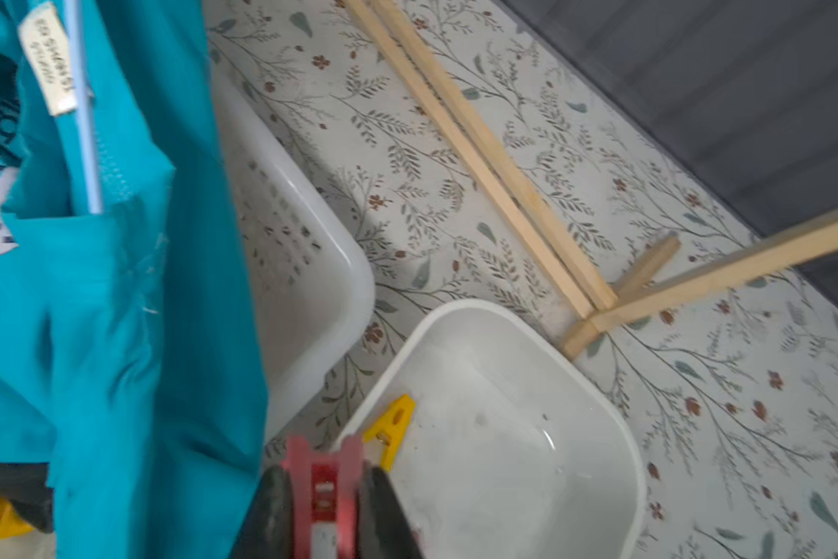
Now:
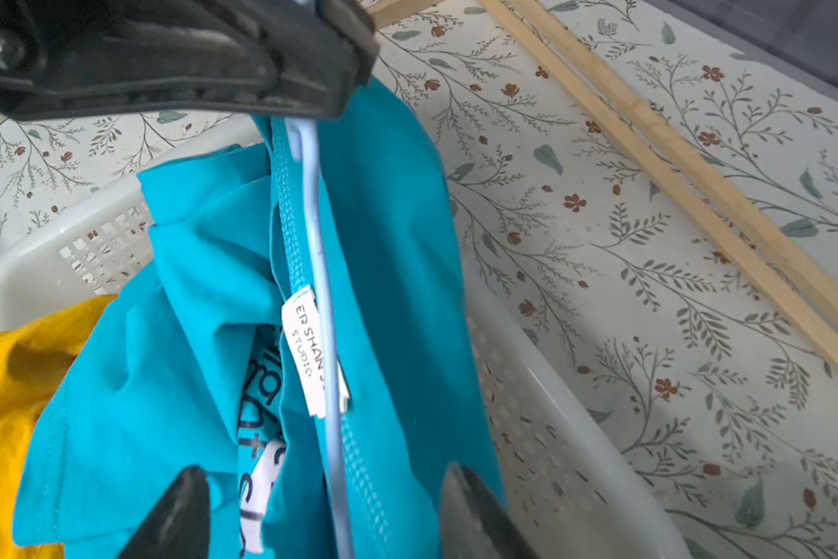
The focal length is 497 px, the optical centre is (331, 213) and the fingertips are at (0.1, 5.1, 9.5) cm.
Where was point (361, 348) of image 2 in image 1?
[101, 59]
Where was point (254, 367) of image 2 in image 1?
out of view
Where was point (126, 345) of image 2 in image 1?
out of view
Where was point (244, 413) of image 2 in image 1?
out of view
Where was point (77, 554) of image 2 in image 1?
out of view
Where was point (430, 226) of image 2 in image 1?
[178, 2]
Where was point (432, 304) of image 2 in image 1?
[177, 64]
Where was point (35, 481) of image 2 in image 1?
out of view
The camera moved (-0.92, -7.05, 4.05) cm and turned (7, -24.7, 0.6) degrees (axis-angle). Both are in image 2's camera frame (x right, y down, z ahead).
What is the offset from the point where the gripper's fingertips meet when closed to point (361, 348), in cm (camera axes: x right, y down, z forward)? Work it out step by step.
Same point in image 1: (101, 59)
Lens distortion: small, but non-square pixels can throw off triangulation
Estimated depth ~ 16.6 cm
Right of the camera ~ 1.0 cm
Down from the camera ~ 4.2 cm
Offset = (right, down, depth) - fingertips = (1.0, 4.2, 16.6) - (0.1, 5.1, 9.5) = (0.9, -0.9, 7.1) cm
If I closed now, would that point be between the fingertips? no
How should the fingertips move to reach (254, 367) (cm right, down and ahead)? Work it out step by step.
Same point in image 1: out of view, so can't triangulate
Estimated depth ~ 18.6 cm
Right of the camera ~ -2.9 cm
Down from the camera ~ 5.4 cm
Offset = (right, down, depth) - fingertips = (-2.9, 5.4, 18.6) - (0.1, 5.1, 9.5) = (-3.0, 0.3, 9.1) cm
If I closed now, would that point be between the fingertips? no
